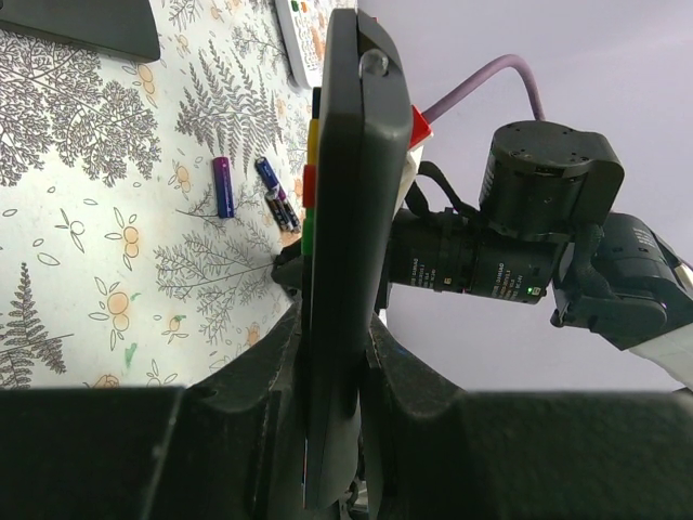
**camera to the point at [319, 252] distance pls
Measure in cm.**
7.0

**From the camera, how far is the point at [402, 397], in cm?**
7.2

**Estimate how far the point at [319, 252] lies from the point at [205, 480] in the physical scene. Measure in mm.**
39

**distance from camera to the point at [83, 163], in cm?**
19.8

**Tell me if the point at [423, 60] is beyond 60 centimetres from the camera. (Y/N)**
Y.

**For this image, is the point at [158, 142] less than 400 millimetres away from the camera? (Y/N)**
Y.

